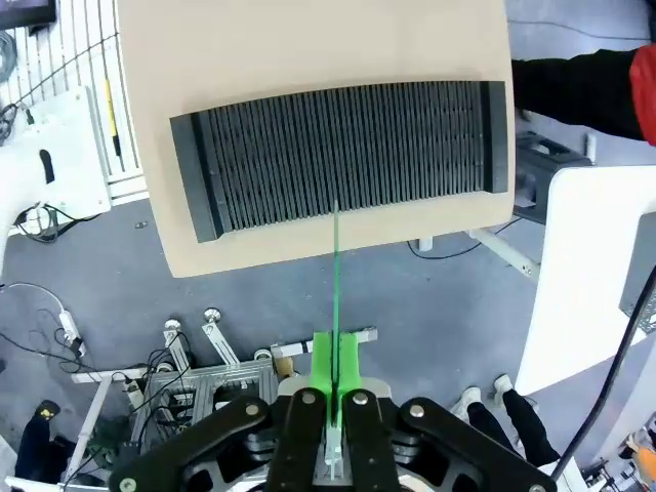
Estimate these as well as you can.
Input: How long would a straight line from the black ribbed rack seen at (411,144) to the point at (277,342) be?
[1] 83.5 cm
[2] 138.7 cm
Output: [2] 138.7 cm
Input: I'd like the distance from the camera to the black ribbed rack seen at (411,144).
[1] 237.7 cm
[2] 50.9 cm
[3] 110.0 cm
Output: [2] 50.9 cm
Input: How far away does the point at (277,342) sit from the point where this was shot?
[1] 171.4 cm
[2] 321.1 cm
[3] 91.5 cm
[4] 601.5 cm
Output: [1] 171.4 cm
Input: Tell me the distance from the viewpoint to the point at (71,175).
[1] 34.2 cm
[2] 55.9 cm
Output: [2] 55.9 cm
Input: In three-dimensional space, how far apart are the point at (113,283) and the point at (71,175)?
[1] 63.3 cm
[2] 106.3 cm
Output: [2] 106.3 cm
Input: Is the point at (592,205) further away from the camera than the point at (322,138)?
[1] Yes
[2] No
Output: [1] Yes
